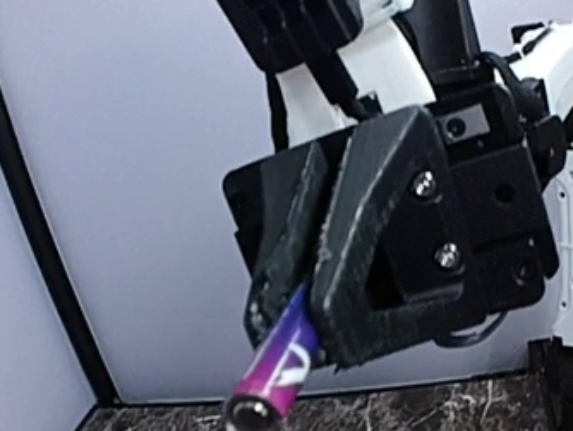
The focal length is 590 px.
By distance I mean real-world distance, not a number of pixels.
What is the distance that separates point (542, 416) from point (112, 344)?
71.2 centimetres

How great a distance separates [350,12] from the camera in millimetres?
163

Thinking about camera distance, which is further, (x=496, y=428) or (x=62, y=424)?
(x=62, y=424)

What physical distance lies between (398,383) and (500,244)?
76.3 cm

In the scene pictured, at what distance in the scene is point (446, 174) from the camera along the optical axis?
0.161m

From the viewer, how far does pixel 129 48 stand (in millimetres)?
795

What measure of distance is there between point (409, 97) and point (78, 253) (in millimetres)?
851

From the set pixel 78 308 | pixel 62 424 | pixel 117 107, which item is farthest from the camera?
pixel 78 308

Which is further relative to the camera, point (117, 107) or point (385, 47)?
point (117, 107)

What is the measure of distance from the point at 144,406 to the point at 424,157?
2.852 feet

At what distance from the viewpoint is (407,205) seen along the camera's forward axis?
0.523 ft

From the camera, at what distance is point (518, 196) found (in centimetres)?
17.3

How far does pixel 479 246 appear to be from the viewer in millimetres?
174

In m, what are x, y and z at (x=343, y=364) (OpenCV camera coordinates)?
(0.011, 0.028, 0.110)

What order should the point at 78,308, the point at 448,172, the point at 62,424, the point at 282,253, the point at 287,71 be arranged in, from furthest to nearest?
the point at 78,308 → the point at 62,424 → the point at 287,71 → the point at 448,172 → the point at 282,253

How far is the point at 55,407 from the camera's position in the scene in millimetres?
881

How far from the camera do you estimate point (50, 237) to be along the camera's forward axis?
0.932 metres

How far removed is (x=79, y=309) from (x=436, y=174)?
922 millimetres

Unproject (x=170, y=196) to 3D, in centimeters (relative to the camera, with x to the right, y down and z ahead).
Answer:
(-17.1, -2.8, 86.2)

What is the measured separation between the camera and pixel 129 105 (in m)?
0.826

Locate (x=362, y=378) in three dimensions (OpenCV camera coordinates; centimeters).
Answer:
(11.9, 25.2, 88.5)

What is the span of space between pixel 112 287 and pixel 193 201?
0.226 meters

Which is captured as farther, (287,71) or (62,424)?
(62,424)
